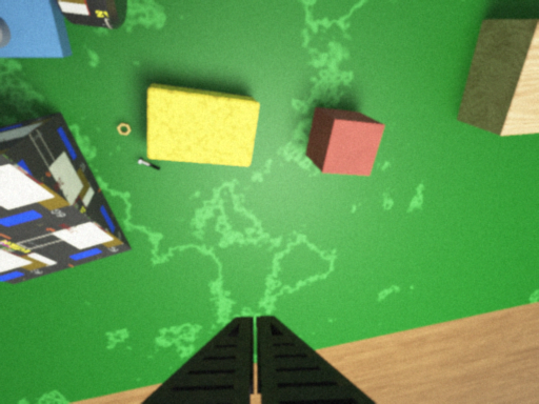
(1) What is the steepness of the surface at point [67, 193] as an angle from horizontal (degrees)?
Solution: 90
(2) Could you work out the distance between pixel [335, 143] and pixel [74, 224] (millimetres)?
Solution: 237
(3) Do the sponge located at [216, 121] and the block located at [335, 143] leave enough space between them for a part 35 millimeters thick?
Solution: Yes.
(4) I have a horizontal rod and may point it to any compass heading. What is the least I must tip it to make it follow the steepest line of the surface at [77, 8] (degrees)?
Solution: 52
